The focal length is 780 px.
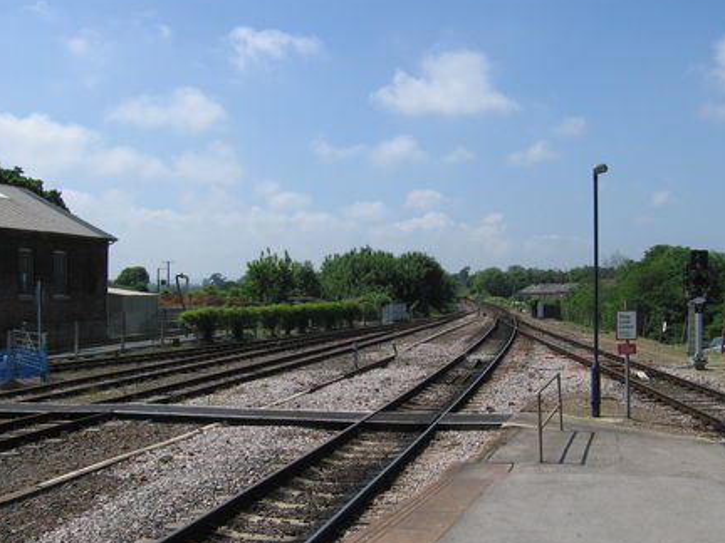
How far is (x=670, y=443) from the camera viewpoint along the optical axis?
10738 millimetres

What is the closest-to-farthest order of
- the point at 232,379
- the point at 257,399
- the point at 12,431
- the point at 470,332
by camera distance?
the point at 12,431 → the point at 257,399 → the point at 232,379 → the point at 470,332

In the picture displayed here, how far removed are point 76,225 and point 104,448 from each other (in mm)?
29343

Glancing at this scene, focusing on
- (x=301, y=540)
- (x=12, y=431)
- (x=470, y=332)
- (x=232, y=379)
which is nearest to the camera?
(x=301, y=540)

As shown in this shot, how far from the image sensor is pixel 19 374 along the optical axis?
21450mm

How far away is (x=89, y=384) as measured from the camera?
64.1 feet

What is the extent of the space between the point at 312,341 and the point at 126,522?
30.0m

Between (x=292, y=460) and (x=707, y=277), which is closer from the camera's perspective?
(x=292, y=460)

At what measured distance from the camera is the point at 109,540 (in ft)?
23.2

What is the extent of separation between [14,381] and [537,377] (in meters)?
13.5

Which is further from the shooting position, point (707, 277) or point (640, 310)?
point (640, 310)

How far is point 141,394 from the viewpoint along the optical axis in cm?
1712

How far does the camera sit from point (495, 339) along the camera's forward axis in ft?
132

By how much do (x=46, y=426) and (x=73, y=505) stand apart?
5490 millimetres

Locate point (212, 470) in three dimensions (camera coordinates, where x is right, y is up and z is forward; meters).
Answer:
(-1.87, -2.50, 9.88)

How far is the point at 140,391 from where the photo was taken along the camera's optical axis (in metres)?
18.0

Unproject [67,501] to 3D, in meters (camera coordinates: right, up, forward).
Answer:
(-3.13, -2.47, 8.51)

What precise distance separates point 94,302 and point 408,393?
25.8 m

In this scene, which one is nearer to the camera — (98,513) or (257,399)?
(98,513)

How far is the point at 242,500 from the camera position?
803 centimetres

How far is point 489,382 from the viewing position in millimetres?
19689

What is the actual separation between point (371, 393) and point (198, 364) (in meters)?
8.98

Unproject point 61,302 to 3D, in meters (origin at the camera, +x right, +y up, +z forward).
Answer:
(-13.43, -1.41, 35.97)
